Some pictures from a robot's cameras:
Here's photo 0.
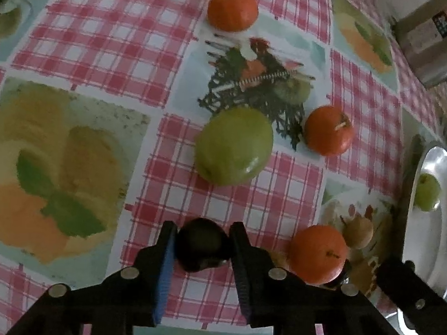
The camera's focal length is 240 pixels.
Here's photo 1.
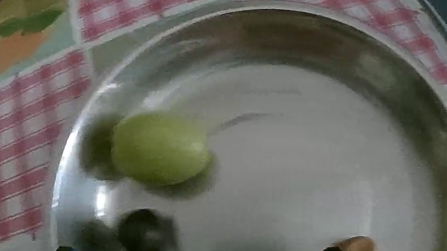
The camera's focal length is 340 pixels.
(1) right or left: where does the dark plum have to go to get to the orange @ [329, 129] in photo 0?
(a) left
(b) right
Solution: b
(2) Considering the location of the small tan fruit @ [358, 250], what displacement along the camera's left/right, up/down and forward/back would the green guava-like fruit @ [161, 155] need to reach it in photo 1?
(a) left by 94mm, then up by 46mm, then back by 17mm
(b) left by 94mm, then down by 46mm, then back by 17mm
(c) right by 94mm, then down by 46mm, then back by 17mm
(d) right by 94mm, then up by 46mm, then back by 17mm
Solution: c
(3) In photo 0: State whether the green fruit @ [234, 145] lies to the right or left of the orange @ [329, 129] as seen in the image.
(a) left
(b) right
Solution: a
